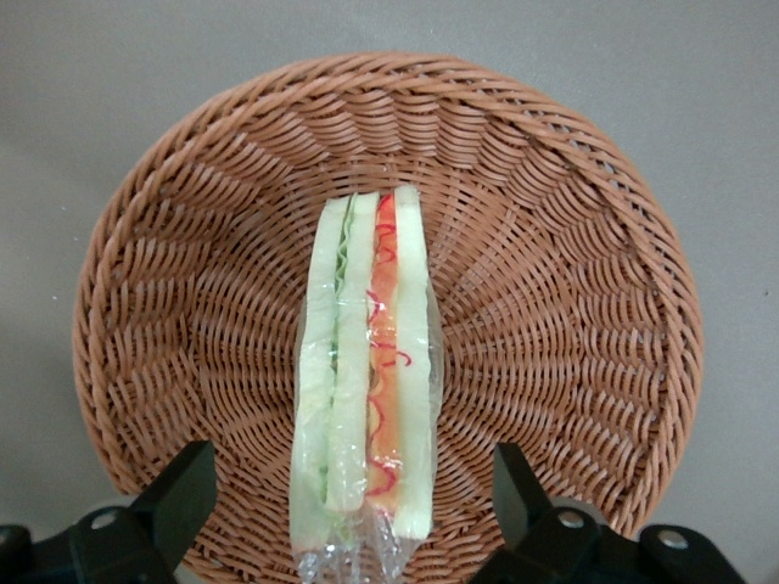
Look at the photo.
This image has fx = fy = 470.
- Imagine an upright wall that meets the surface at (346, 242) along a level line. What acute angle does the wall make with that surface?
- 43°
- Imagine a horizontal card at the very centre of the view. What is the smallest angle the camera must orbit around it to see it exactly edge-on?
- 77°
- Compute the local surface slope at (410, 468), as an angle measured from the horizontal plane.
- 42°
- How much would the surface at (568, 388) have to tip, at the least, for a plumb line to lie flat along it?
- 88°
